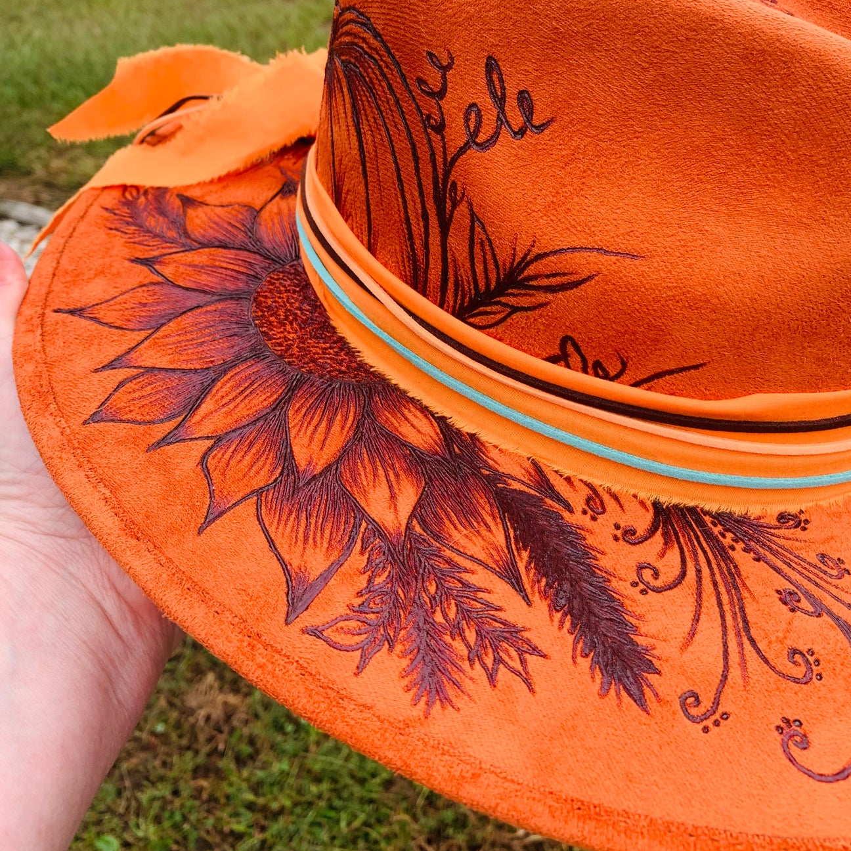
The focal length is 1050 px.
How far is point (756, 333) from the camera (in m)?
0.253
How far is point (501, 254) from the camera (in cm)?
26.8
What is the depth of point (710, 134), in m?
0.248
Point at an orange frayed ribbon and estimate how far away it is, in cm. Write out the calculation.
Pixel: (196, 116)
Opposite edges: (57, 138), (320, 83)
Apparent size = √((320 - 57)² + (138 - 83)²) = 269 px
Real size ≈ 10.4 cm
Distance = focal length · real size / apparent size = 1050 · 10.4 / 269 = 40.6 cm
